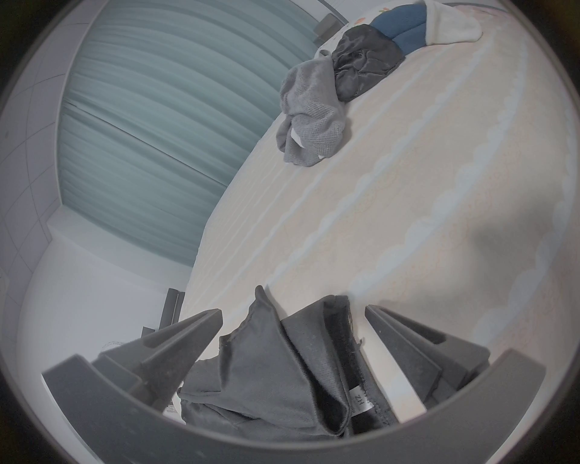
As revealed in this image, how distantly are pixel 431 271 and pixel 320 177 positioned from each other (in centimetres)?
18.1

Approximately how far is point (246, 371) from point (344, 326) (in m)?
0.16

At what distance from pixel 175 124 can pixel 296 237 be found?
163.6cm

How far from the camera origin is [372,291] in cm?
10.6

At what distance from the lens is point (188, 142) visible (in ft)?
3.84

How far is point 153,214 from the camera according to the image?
1593 mm

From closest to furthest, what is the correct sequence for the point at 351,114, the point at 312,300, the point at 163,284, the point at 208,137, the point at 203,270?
the point at 312,300
the point at 351,114
the point at 203,270
the point at 208,137
the point at 163,284

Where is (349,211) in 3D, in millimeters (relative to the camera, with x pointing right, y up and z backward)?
(62, 21, -154)

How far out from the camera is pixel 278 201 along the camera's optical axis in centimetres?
29.5

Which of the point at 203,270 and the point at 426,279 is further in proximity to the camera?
the point at 203,270

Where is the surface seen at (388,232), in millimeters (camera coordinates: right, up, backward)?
(80, 0, -114)

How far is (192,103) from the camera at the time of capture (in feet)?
3.12

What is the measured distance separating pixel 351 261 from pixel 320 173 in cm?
14.6

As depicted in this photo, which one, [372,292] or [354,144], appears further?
[354,144]

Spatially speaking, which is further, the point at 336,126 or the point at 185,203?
the point at 185,203

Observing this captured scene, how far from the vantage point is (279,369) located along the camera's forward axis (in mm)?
128

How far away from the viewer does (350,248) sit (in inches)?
5.39

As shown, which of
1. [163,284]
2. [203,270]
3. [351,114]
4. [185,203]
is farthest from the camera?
[163,284]

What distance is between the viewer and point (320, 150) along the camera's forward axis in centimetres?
21.6

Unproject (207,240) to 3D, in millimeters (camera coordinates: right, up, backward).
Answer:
(-528, -52, -936)

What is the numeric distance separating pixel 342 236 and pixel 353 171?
0.273 ft

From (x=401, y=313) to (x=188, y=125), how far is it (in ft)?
5.58

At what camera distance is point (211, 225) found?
1073 millimetres
